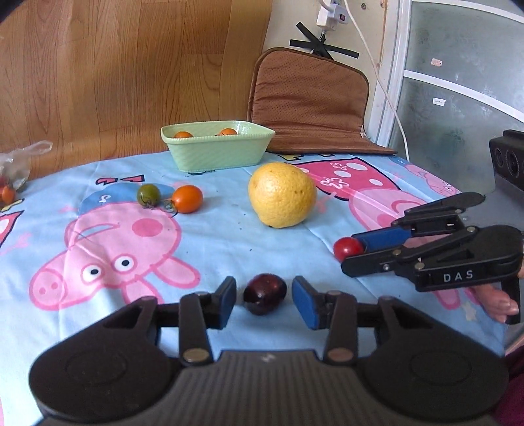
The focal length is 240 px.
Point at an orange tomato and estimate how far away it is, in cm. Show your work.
Position in the image: (188, 199)
Edge pixels: (187, 185), (187, 213)
Size in pixels = 213 - 185 = 28 px
Actual size: about 2.9 cm
Distance from the camera = focal length * actual size / size in pixels = 240 * 2.9 / 28 = 24.9 cm
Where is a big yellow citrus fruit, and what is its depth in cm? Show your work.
Position in the image: (282, 194)
Edge pixels: (250, 200), (315, 187)
Size in pixels = sqrt((315 - 250)^2 + (200 - 187)^2) = 66 px
Actual size: about 6.1 cm
Distance from the camera = focal length * actual size / size in pixels = 240 * 6.1 / 66 = 22.2 cm
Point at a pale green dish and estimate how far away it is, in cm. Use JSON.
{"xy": [202, 153], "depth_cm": 32.4}
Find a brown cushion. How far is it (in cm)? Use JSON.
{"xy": [310, 98], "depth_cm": 54.8}
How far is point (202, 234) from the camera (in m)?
0.22
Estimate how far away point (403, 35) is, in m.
0.48
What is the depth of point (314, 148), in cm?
45.7
